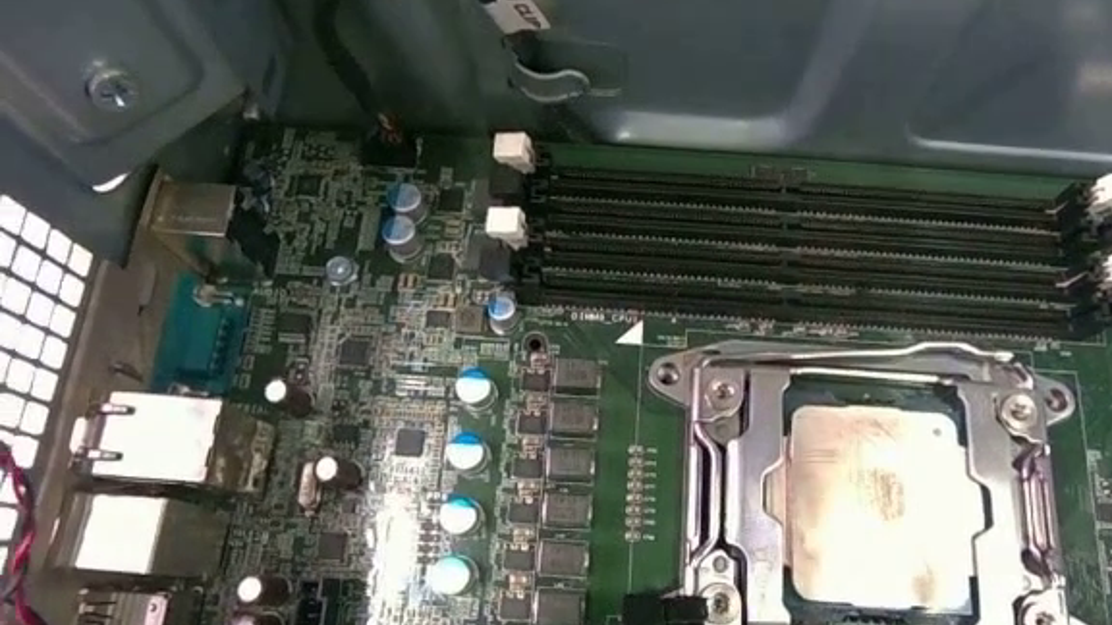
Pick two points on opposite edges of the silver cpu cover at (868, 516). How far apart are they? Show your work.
True size ≈ 8.3 cm
Edge pixels: (686, 515), (1055, 518)
Size in pixels = sqrt((1055 - 686)^2 + (518 - 515)^2) = 369 px
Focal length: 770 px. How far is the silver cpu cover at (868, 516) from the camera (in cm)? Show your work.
Distance from the camera = focal length * true size / size in pixels = 770 * 8.3 / 369 = 17.3 cm
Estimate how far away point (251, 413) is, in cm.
17.6
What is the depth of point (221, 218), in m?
0.165
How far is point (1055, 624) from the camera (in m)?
0.162
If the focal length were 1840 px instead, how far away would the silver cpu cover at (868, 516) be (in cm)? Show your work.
Distance from the camera = focal length * true size / size in pixels = 1840 * 8.3 / 369 = 41.4 cm
